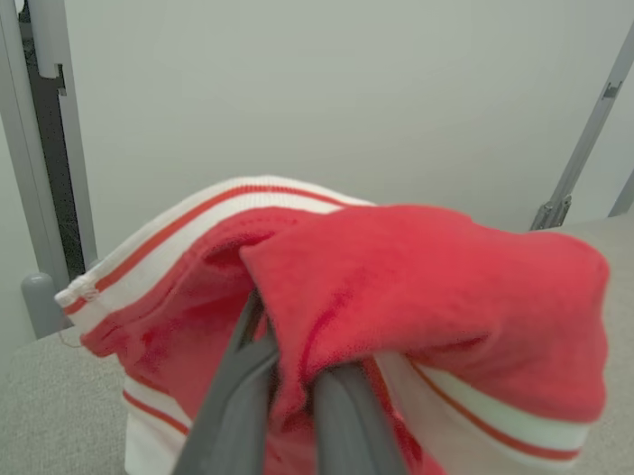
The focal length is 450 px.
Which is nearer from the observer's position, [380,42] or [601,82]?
[380,42]

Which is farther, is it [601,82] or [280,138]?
[601,82]

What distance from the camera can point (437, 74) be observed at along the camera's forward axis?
0.721m

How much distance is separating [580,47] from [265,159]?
0.658m

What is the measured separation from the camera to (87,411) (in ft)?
0.890

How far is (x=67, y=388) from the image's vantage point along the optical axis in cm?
28.7

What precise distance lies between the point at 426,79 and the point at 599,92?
1.661 feet

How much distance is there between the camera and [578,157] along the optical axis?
1051mm

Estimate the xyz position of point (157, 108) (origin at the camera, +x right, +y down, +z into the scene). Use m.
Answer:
(-0.195, -0.156, 0.532)

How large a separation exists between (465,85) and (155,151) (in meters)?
0.520

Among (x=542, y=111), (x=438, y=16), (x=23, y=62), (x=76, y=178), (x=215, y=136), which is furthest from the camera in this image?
(x=542, y=111)

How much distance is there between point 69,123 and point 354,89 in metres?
0.386

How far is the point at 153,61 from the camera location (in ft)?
1.647

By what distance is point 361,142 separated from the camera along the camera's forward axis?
71.7 cm

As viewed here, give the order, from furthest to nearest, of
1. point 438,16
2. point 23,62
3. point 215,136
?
1. point 438,16
2. point 215,136
3. point 23,62

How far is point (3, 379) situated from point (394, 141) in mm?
634

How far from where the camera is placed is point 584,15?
0.817 metres

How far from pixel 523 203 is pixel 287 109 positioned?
0.695m

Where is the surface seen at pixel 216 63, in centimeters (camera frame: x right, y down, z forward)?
(-12.3, -21.1, 53.8)

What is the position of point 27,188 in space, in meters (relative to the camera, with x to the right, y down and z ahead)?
(-0.341, -0.058, 0.497)

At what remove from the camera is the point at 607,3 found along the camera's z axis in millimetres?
830

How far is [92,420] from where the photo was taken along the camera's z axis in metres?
0.265

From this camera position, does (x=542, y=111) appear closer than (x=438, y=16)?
No
